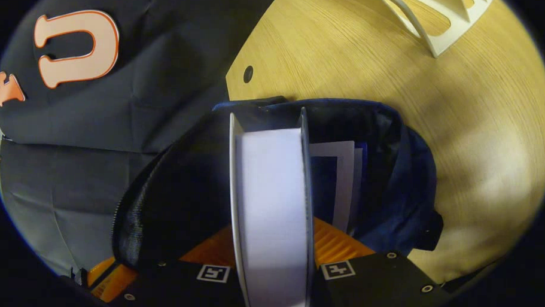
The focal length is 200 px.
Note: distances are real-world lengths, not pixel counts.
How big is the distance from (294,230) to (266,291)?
0.046m

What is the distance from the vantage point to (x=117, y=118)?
475mm

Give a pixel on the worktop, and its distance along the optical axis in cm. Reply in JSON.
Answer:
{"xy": [422, 88], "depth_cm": 17.7}

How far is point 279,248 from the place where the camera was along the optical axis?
89 millimetres

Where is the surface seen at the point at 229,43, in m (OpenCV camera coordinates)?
(-0.132, -0.396, 0.524)

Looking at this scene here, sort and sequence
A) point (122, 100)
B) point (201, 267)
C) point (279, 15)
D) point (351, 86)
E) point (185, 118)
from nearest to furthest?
1. point (201, 267)
2. point (351, 86)
3. point (279, 15)
4. point (122, 100)
5. point (185, 118)

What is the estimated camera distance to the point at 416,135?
0.185 metres

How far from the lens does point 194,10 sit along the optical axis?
34.1 cm

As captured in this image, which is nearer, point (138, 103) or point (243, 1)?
point (243, 1)

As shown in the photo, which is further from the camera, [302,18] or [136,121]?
[136,121]

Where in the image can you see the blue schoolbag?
(398, 177)

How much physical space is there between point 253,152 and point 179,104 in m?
0.624

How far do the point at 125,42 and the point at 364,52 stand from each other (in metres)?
0.581

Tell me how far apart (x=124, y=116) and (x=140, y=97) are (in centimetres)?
9.1

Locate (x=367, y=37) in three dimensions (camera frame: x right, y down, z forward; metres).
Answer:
(0.141, -0.188, 0.213)

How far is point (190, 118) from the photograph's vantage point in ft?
2.202

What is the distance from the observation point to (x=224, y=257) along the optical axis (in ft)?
0.300

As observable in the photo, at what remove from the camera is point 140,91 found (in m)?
0.486

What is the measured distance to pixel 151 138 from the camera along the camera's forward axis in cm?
60.6
